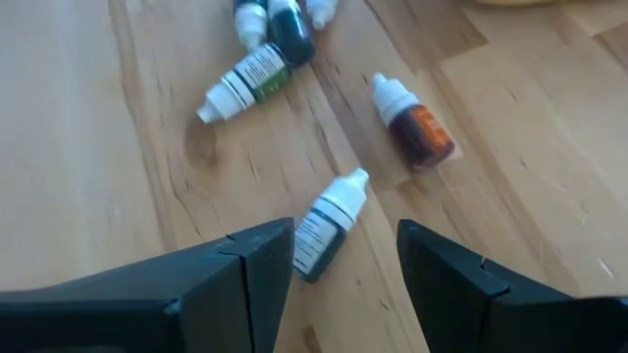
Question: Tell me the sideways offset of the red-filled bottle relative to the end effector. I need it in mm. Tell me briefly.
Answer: Close to 32 mm right.

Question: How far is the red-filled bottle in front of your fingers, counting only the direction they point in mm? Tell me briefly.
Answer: That'd be 28 mm.

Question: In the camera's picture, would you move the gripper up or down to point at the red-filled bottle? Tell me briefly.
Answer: Up, as the camera sees it.

